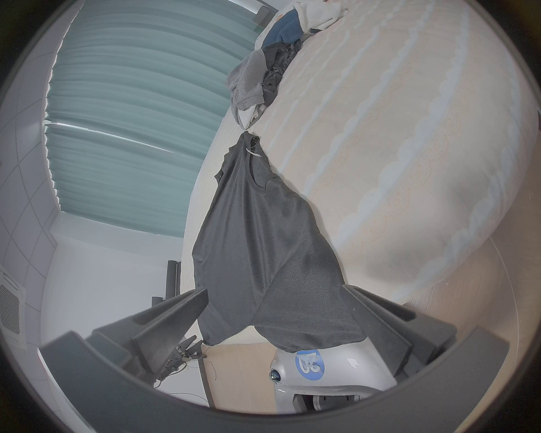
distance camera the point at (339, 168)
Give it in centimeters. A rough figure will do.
Looks like 14 centimeters.
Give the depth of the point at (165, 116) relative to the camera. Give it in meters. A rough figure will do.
It's about 1.13 meters away.
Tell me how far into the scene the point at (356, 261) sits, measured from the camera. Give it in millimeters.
Close to 112 millimeters.
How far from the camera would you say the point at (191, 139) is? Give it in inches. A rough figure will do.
It's about 56 inches away.
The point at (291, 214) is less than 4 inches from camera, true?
no
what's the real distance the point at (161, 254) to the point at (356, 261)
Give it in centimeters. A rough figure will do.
About 284 centimeters.
